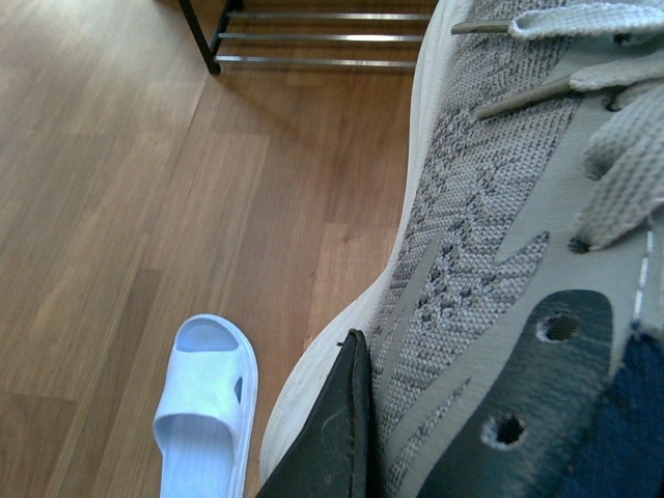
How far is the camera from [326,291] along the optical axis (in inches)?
20.49

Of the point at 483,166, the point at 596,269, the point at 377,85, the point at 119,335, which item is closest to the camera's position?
the point at 596,269

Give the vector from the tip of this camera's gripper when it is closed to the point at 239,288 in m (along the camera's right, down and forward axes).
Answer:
(-0.128, 0.024, 0.432)

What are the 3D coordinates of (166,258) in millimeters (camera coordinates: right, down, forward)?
(-226, 7, 565)

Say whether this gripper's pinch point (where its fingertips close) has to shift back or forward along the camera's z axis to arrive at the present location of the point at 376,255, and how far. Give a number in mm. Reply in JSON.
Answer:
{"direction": "forward", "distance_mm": 433}

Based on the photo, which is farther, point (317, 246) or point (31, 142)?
point (31, 142)

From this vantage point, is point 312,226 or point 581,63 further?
point 312,226

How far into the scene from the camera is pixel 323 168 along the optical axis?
602mm

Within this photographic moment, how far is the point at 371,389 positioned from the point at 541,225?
0.139ft

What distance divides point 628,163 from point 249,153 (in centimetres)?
60.7

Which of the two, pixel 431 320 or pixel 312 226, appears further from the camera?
pixel 312 226

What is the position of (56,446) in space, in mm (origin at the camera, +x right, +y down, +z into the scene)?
(-320, 224, 477)

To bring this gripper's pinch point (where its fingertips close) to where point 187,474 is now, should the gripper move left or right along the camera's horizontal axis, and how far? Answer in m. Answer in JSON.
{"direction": "left", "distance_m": 0.158}

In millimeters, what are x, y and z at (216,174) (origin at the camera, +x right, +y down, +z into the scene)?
(-172, -118, 617)

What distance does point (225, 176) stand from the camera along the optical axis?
613 mm

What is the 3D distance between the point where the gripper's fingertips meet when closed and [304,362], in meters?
0.027

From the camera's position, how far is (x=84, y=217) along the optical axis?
0.612 metres

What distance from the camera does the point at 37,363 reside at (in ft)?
1.718

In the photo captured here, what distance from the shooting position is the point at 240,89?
0.691 metres

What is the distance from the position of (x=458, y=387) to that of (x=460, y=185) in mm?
44

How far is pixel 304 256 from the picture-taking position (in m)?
0.544

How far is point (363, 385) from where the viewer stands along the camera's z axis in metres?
0.077

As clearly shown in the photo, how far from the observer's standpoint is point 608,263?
60mm

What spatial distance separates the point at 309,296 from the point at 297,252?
0.064 m

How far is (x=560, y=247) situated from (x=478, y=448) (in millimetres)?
34

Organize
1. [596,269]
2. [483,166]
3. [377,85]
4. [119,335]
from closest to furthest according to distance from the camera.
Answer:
[596,269] → [483,166] → [119,335] → [377,85]

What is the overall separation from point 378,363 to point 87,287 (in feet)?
1.934
